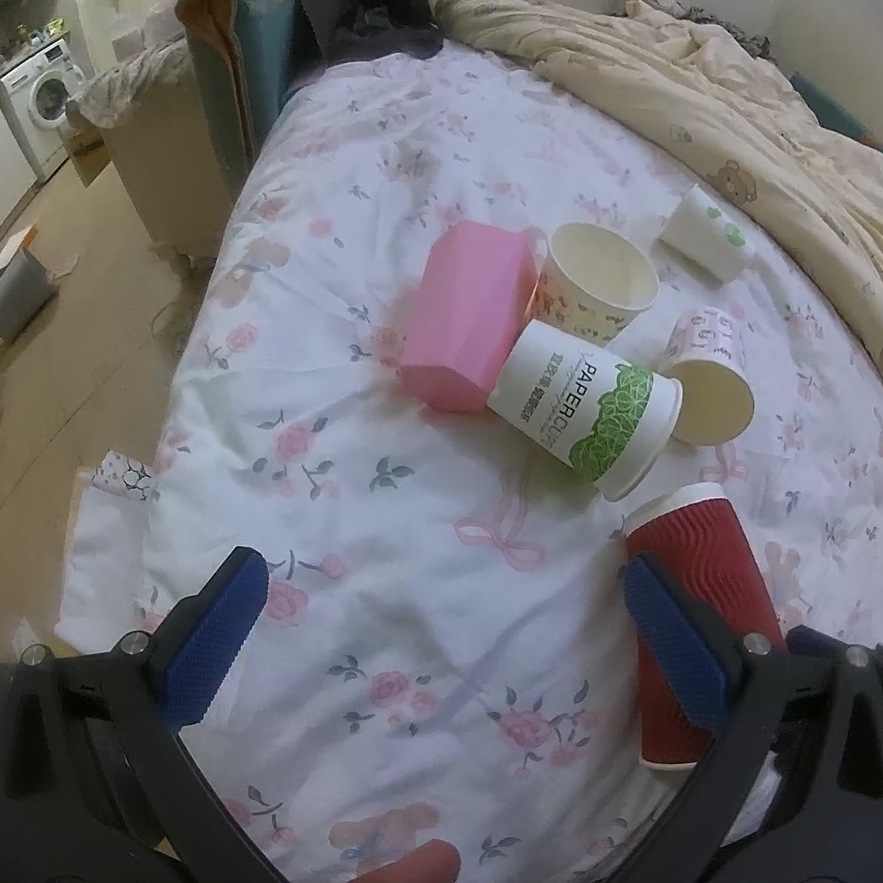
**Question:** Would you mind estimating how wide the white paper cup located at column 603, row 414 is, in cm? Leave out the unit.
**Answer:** 6

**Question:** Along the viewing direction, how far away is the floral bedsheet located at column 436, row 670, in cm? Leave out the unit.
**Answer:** 17

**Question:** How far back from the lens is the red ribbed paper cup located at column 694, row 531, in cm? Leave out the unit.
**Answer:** 16

